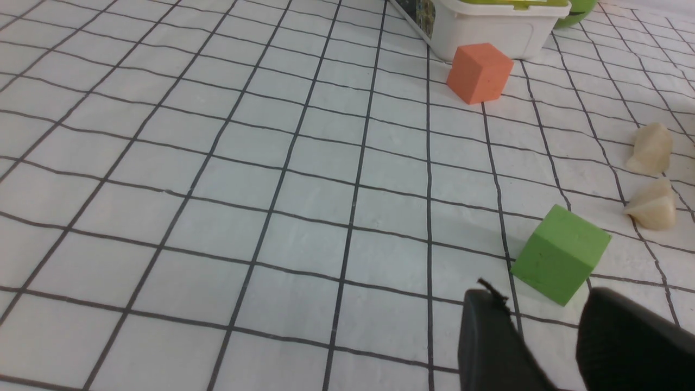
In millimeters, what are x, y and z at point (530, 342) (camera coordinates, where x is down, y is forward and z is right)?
(73, 253, 92)

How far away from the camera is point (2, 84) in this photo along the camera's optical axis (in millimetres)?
328

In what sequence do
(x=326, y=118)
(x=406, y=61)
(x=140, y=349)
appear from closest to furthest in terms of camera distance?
1. (x=140, y=349)
2. (x=326, y=118)
3. (x=406, y=61)

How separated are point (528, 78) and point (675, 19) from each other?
0.408 metres

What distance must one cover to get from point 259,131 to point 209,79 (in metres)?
0.073

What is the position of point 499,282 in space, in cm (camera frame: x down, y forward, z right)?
(4.6, 28.0, 8.5)

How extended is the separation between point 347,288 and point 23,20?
0.350m

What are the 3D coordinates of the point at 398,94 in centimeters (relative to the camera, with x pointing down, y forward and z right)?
(-9.0, 41.1, 4.0)

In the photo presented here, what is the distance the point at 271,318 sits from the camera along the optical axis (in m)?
0.236

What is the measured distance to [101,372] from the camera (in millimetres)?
203

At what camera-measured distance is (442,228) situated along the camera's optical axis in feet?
0.997

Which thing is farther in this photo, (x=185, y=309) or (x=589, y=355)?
(x=185, y=309)

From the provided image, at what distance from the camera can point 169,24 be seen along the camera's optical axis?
0.429 m

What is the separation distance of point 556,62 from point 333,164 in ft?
1.056

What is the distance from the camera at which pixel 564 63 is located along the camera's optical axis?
0.522 m

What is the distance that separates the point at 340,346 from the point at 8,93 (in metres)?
0.276

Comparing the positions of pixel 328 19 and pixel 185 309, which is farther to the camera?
pixel 328 19

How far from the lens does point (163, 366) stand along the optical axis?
209 mm

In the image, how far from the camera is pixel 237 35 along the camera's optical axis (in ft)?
1.430

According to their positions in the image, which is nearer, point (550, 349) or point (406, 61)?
point (550, 349)

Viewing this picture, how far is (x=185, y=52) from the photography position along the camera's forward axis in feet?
1.309

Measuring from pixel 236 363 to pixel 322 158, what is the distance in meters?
0.157

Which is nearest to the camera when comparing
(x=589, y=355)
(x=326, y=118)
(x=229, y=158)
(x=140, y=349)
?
(x=589, y=355)
